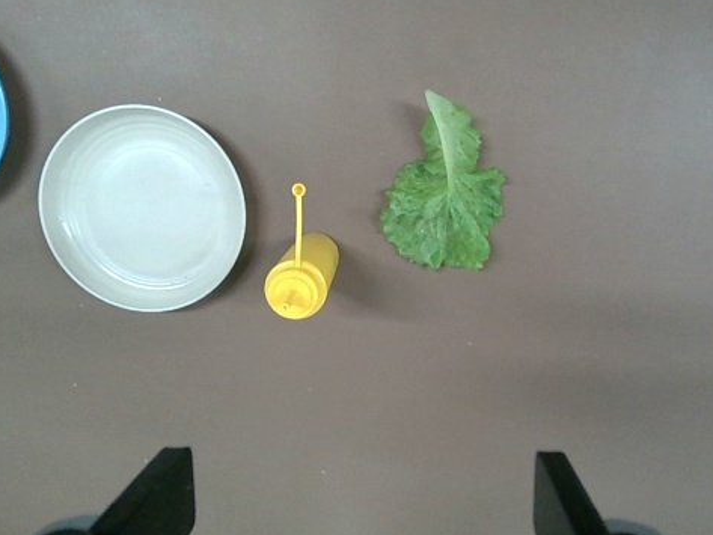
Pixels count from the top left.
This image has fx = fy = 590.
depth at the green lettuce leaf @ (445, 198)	54.7 centimetres
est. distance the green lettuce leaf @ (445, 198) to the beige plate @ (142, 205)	29.8 centimetres
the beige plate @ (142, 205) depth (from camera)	59.2 centimetres
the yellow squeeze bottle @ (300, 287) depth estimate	44.3 centimetres
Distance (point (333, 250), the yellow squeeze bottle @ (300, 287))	11.7 centimetres
